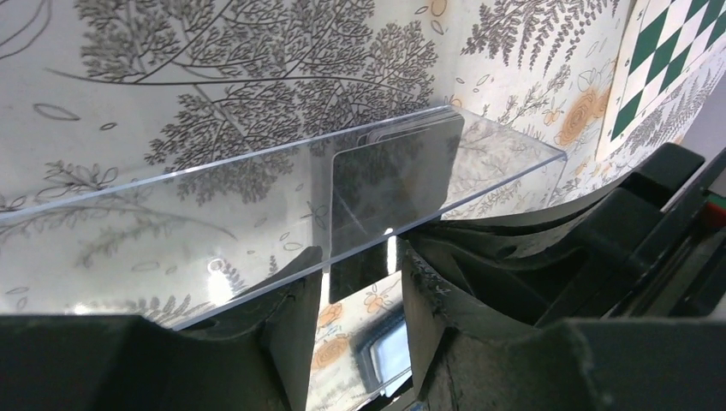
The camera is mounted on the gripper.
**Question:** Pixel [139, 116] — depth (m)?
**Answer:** Roughly 0.106 m from the viewpoint.

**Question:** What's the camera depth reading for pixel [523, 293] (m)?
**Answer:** 0.125 m, roughly.

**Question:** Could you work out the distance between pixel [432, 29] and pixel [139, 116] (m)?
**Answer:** It's about 0.115 m.

